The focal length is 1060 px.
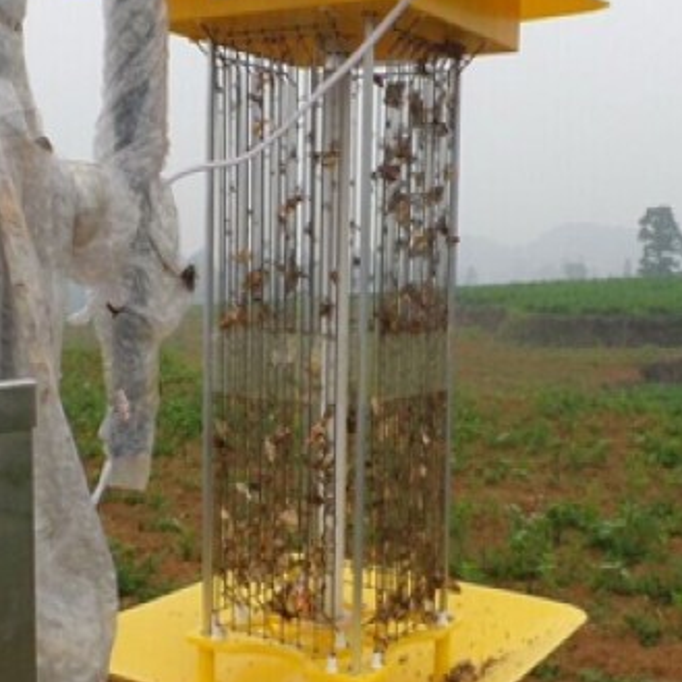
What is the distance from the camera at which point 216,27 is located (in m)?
2.01

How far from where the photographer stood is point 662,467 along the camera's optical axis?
882cm

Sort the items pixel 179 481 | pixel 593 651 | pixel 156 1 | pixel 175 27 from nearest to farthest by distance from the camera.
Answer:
pixel 156 1 → pixel 175 27 → pixel 593 651 → pixel 179 481

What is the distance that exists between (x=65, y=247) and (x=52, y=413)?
0.23 meters

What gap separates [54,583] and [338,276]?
0.95 metres

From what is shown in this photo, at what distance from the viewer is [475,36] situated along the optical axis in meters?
2.11

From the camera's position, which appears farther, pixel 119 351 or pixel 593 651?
pixel 593 651

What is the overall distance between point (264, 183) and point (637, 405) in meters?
9.97

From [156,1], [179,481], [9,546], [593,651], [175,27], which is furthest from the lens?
[179,481]

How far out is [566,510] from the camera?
7.08 metres

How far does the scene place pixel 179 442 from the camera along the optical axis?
8630 mm

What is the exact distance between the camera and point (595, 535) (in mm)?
6740

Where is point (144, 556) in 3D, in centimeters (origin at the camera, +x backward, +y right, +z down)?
(-590, -111, 121)

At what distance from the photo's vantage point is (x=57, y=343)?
1313 mm

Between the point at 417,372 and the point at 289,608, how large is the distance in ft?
1.77

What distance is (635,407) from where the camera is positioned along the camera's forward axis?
1130 cm

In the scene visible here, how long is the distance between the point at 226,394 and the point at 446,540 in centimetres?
57

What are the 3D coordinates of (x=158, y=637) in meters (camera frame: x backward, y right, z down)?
(-2.18, -0.38, 0.62)

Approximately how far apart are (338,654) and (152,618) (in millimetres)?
507

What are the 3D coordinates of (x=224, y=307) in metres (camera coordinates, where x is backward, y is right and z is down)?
(-2.10, -0.23, -0.07)

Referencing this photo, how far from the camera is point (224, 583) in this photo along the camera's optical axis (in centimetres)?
214

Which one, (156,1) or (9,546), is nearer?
(9,546)

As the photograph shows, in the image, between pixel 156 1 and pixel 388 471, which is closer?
pixel 156 1
